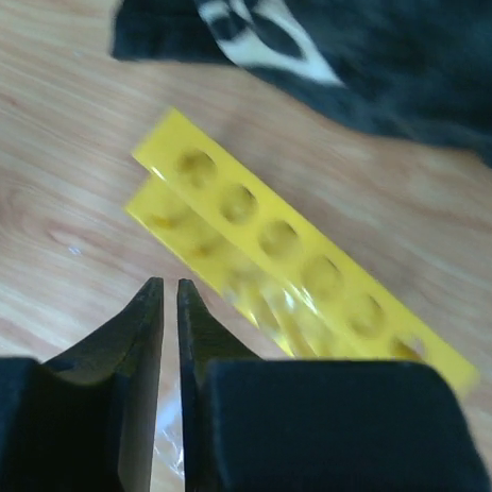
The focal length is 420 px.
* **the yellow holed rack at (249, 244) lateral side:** right
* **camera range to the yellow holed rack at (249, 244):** 23.8 cm
